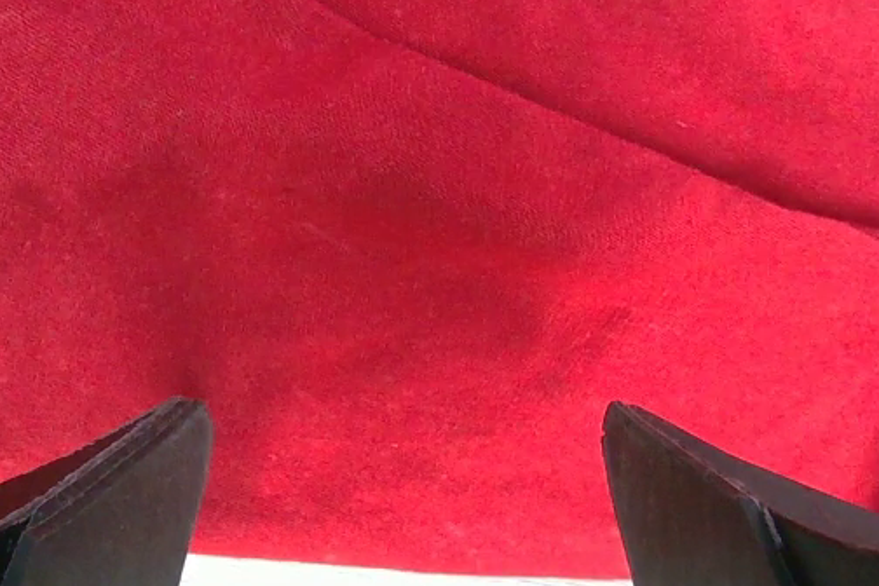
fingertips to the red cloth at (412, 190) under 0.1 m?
yes
